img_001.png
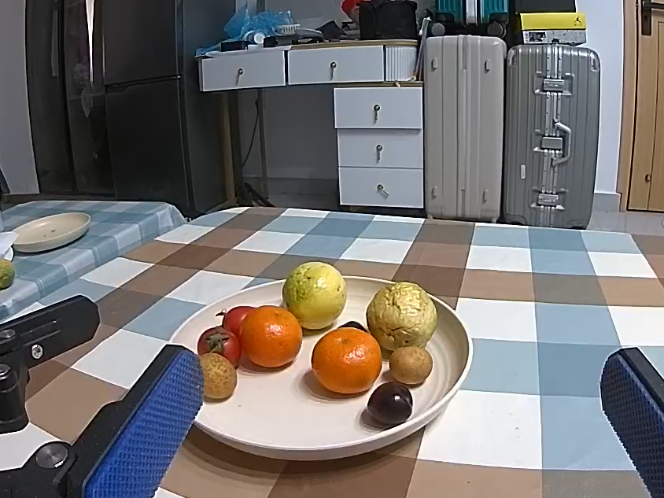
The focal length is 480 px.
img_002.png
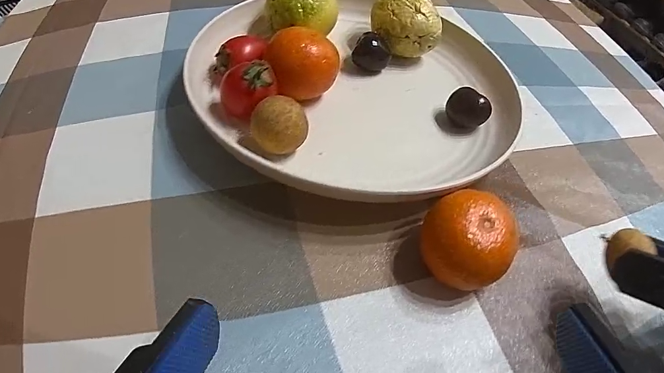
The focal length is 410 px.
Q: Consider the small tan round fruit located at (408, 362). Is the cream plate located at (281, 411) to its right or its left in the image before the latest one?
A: left
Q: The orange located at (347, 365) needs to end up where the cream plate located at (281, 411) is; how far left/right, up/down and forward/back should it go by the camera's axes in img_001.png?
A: left by 1.5 inches; down by 1.1 inches; back by 0.2 inches
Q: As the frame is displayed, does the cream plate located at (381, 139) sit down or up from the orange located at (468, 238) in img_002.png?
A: up
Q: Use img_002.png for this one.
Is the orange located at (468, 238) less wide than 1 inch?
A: no
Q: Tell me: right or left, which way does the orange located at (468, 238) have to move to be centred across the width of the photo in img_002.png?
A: left
